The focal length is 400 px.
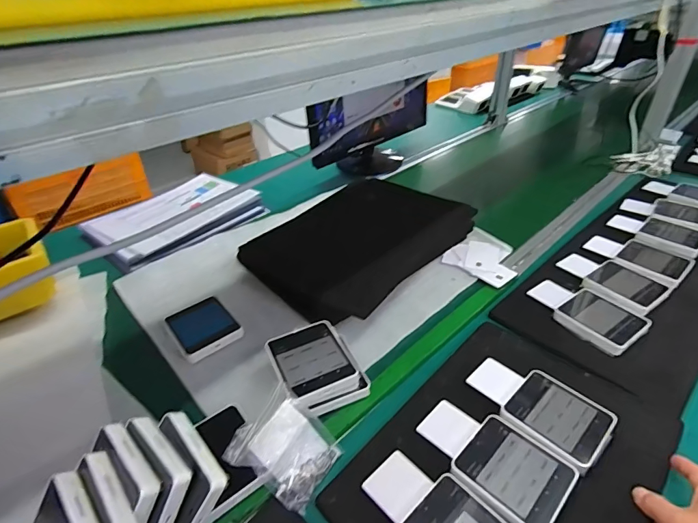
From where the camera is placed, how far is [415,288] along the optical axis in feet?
2.114

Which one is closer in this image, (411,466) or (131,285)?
(411,466)

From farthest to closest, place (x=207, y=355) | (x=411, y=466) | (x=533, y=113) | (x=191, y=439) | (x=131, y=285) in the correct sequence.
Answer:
(x=533, y=113)
(x=131, y=285)
(x=207, y=355)
(x=411, y=466)
(x=191, y=439)

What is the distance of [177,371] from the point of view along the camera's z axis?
522 mm

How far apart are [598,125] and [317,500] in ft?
6.619

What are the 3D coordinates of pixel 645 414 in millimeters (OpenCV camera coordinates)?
(343, 177, 465)

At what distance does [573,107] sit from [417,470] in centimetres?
189.9

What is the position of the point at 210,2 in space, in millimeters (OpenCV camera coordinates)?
(-108, -201, 312)

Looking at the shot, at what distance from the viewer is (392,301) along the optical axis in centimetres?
62.5

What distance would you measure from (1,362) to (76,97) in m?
0.491

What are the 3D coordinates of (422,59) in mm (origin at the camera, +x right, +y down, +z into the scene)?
(67, -185, 366)

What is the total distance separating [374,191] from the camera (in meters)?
0.816

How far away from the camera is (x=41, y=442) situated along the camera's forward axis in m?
0.429

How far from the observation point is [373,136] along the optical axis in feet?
3.471

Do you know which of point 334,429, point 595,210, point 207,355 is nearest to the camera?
point 334,429

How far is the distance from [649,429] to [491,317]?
21.9 centimetres

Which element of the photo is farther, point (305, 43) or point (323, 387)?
point (323, 387)

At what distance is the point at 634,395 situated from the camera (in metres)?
0.484

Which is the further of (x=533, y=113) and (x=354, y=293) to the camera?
(x=533, y=113)

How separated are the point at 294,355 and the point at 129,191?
233.0 centimetres

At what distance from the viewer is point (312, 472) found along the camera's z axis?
1.386 feet

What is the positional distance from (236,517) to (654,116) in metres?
1.252

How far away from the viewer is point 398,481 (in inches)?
16.05
